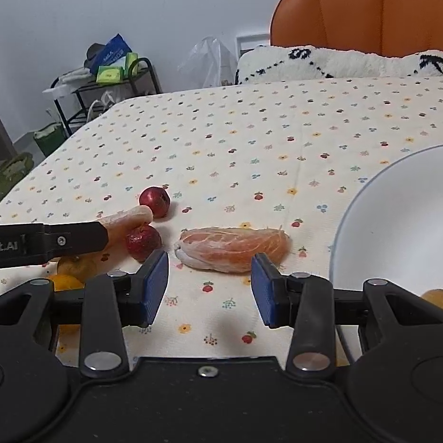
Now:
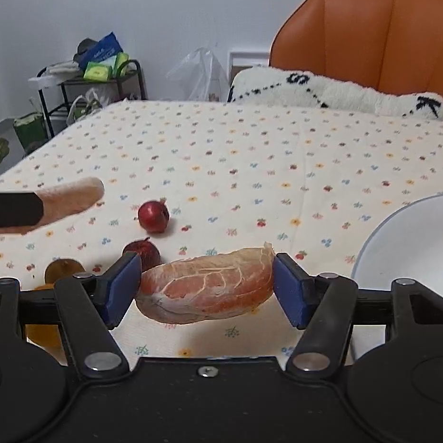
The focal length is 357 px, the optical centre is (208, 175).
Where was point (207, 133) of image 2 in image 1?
[207, 118]
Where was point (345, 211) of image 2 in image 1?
[342, 175]
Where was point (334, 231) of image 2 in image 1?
[330, 196]
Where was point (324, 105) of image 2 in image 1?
[328, 76]
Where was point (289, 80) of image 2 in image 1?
[292, 56]
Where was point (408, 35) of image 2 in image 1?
out of view
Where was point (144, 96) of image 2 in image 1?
[157, 92]
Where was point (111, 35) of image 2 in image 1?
[117, 36]
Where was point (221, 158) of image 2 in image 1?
[221, 139]
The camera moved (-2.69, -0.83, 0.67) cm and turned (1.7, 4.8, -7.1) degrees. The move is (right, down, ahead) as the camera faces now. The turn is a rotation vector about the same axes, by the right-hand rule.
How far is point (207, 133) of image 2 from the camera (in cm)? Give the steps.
Same point in image 1: (207, 118)
Lens distortion: small
Without the rotation = (207, 118) rotated by (-1.7, -4.8, 7.1) degrees = (184, 127)
Shift in x = 184 - 207 = -23 px
Pixels from centre = 184 - 208 = -24 px
Depth = (focal length * move right - pixels from centre * move ahead) / shift = (357 * (-2.69) - (-24) * 0.67) / (-23) = (-960.33 - (-16.08)) / (-23) = -944.25 / (-23) = 41.1 cm
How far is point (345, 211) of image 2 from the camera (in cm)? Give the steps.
Same point in image 1: (342, 175)
Lens distortion: too large to triangulate
Depth: about 26.3 cm
